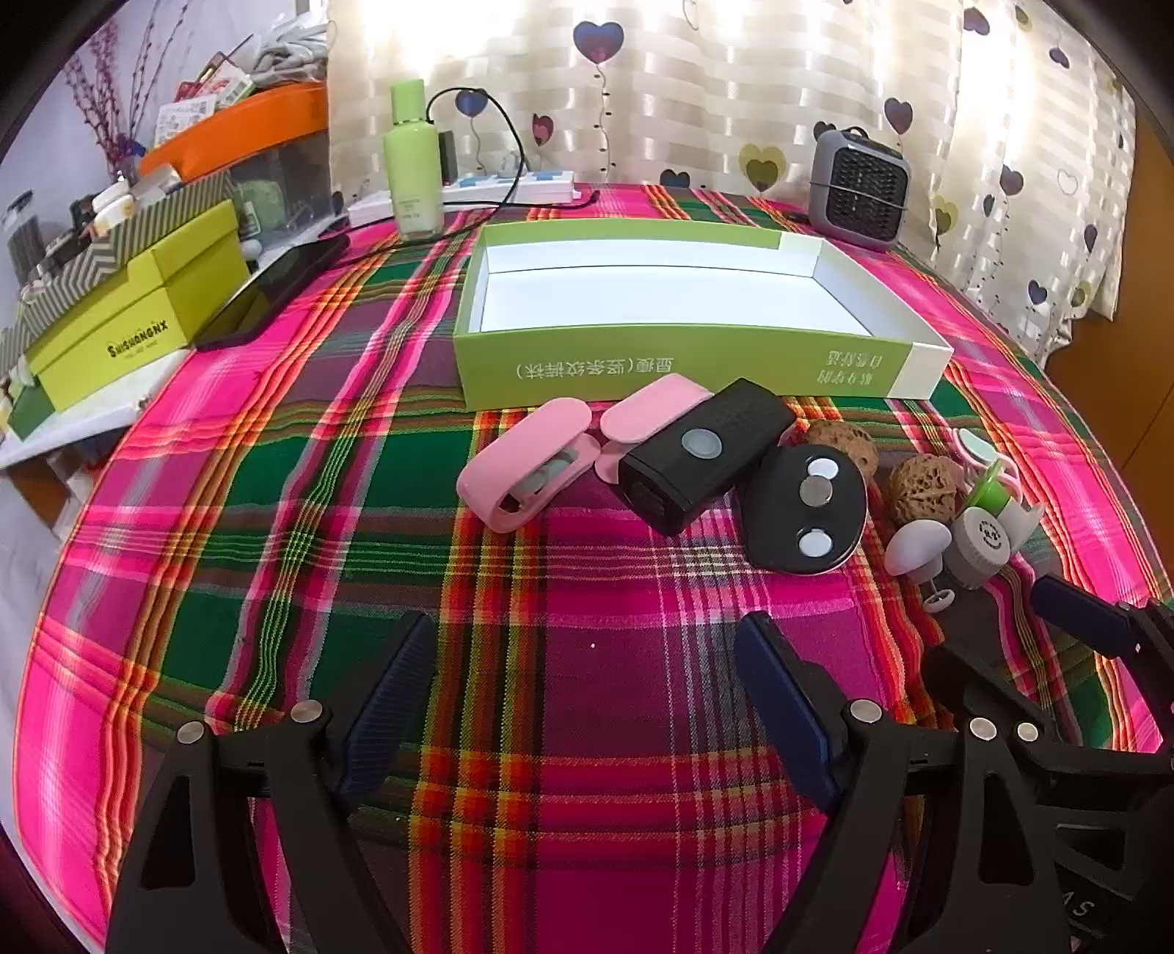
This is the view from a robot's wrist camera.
### If the green bottle at (x=413, y=140) and the grey button at (x=698, y=442) are sorted by x with reverse=True, which ends up last, the grey button at (x=698, y=442) or the green bottle at (x=413, y=140)?
the green bottle

### If a torch held at the camera lights two identical objects, which ends up lit more strongly, the grey button at (x=698, y=442) or the grey heater at (x=858, y=177)?
the grey button

### Because of the grey heater at (x=858, y=177), which side of the frame is the safe lane, right or left?
left

### Measuring how far the power strip at (x=536, y=187) is from the grey heater at (x=858, y=177), with the tape's end hooked on the grey heater at (x=858, y=177), which way does the tape run across the photo: left or right?
left

### For the grey heater at (x=858, y=177) and the grey button at (x=698, y=442) to be equally far from the camera by moving only the grey heater at (x=858, y=177), should the grey heater at (x=858, y=177) go toward the camera or away from the camera?
toward the camera

